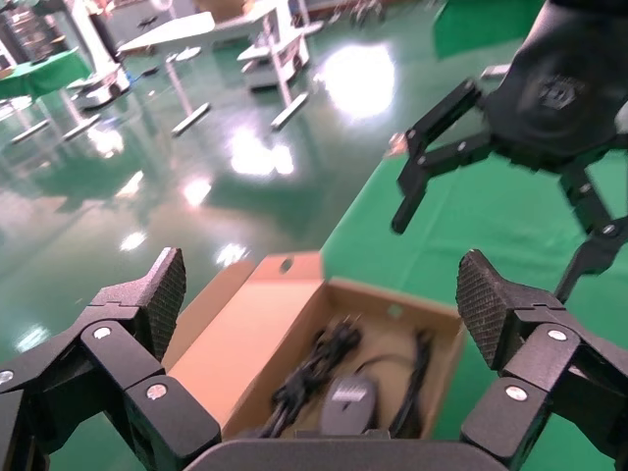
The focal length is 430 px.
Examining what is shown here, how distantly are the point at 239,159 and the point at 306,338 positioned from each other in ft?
8.894

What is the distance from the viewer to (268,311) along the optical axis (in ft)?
2.003

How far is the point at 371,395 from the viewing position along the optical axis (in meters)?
0.448

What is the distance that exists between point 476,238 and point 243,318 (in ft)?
1.182

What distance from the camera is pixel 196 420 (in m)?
0.078

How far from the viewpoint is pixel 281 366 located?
50.6 centimetres

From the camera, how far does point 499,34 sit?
1.707m

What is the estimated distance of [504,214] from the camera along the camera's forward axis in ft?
2.160

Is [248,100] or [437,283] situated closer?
[437,283]

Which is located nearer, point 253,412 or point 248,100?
point 253,412

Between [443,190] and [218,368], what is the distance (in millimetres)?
466

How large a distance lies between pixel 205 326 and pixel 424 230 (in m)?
0.370

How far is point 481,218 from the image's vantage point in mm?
664

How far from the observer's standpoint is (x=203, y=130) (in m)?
3.709

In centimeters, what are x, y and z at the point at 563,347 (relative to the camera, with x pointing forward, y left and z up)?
(10.2, -5.8, -2.6)

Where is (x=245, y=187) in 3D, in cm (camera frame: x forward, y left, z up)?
(276.5, 44.7, 30.9)

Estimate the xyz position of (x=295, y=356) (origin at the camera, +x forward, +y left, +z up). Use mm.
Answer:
(525, 23, -150)

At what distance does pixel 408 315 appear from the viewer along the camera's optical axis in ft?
1.706

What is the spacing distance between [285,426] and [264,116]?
3.453 meters

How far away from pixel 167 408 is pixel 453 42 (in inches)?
78.49
